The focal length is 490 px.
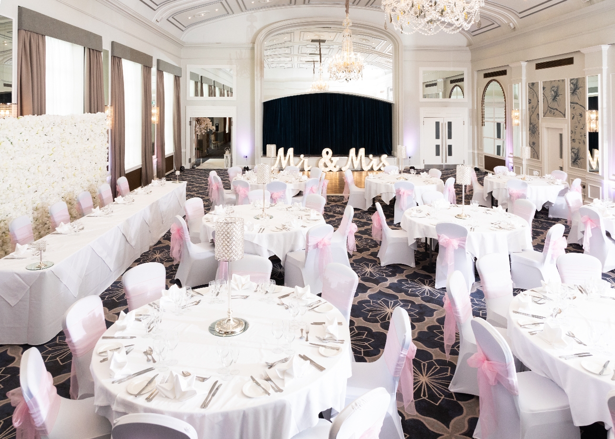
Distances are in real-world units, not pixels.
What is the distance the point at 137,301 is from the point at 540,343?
2.66 meters

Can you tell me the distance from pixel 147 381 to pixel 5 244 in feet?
15.0

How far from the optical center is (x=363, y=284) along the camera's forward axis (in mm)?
5984

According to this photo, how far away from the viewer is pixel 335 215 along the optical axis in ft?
32.2

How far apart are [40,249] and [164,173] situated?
33.6 feet

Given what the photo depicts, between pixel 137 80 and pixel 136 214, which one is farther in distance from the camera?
pixel 137 80

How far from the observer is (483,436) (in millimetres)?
2896

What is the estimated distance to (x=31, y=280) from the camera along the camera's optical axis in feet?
13.7

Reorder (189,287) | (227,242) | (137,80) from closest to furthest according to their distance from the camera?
(227,242)
(189,287)
(137,80)

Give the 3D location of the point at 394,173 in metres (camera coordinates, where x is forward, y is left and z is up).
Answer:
(10.54, -1.86, 0.98)

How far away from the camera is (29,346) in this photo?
4.28 metres

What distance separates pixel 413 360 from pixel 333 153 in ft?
54.2

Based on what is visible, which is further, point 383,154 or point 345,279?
point 383,154

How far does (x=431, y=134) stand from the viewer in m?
17.4

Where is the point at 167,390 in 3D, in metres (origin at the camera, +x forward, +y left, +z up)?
(2.22, 0.63, -0.77)

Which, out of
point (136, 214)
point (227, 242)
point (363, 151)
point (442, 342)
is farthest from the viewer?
point (363, 151)

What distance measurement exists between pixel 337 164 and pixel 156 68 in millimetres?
7383

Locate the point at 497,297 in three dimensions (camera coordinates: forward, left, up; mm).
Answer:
(3990, -1549, -632)

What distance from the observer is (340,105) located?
1994 centimetres

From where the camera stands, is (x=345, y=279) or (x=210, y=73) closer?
(x=345, y=279)

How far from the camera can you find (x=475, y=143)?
56.4 feet

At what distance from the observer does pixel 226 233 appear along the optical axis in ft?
8.61

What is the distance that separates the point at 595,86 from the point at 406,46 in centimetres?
792
